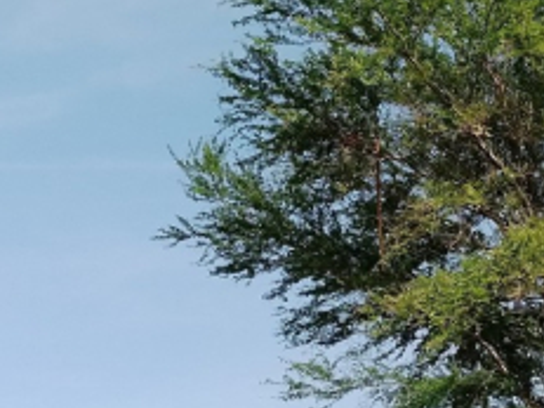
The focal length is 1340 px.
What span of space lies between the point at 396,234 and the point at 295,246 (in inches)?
92.4

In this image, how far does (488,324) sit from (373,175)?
11.6ft

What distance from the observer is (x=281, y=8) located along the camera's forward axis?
83.7ft

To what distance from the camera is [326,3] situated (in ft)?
79.4

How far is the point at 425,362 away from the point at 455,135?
14.2 feet

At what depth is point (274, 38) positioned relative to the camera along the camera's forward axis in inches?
1020

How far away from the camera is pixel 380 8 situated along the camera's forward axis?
23002 mm

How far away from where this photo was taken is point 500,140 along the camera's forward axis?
24.7 meters

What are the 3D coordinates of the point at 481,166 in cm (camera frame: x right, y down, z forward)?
(391, -71, 2486)

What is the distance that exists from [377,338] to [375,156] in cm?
336

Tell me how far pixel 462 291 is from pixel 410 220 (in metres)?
2.70

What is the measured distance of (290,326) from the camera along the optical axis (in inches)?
1103

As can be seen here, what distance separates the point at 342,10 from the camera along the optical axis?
2364 centimetres

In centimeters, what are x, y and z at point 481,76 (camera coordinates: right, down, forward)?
(378, -231, 2405)

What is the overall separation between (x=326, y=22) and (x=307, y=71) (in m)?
1.86

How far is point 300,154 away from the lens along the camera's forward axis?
26146 millimetres

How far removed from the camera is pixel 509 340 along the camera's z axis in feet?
82.0

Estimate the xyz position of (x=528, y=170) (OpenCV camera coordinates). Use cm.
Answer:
(470, -61, 2431)
